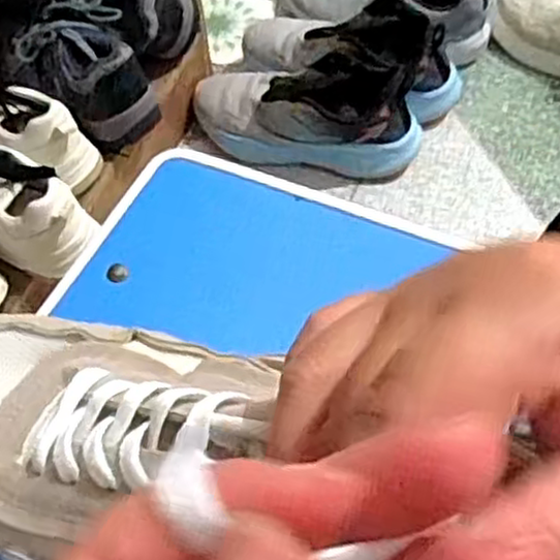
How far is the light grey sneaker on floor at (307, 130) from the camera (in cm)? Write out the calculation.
Edges: (192, 105), (422, 137)
Real span ~ 28.4 cm
Span in the image = sqrt((422 - 192)**2 + (137 - 105)**2) = 232 px
Focal length ~ 770 px
Distance = focal length * real span / span in the image = 770 * 28.4 / 232 = 94.3 cm
